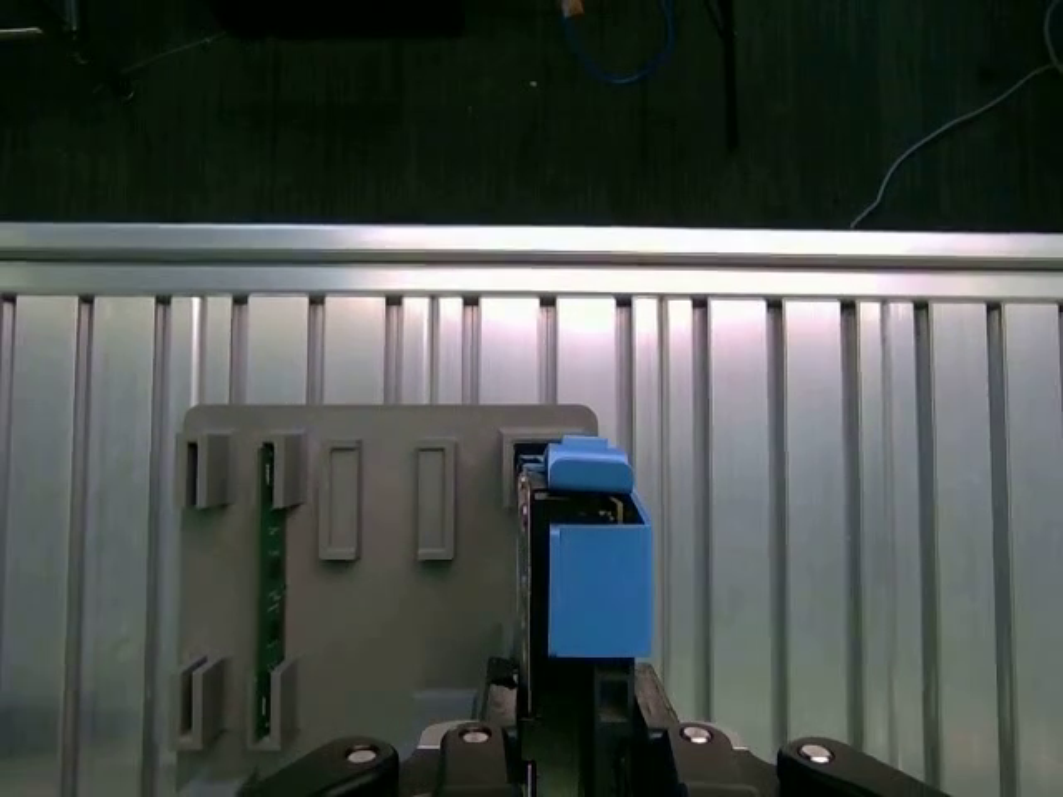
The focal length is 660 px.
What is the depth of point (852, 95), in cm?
121.7
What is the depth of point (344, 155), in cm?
115.7
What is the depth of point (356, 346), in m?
0.34
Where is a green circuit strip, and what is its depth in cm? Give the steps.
Position in the image: (271, 518)
Opposite edges: (269, 733), (273, 446)
Size in pixels = sqrt((273 - 269)**2 + (733 - 446)**2) = 287 px
Real size ~ 13.3 cm
Depth = focal length * real size / size in pixels = 660 * 13.3 / 287 = 30.6 cm
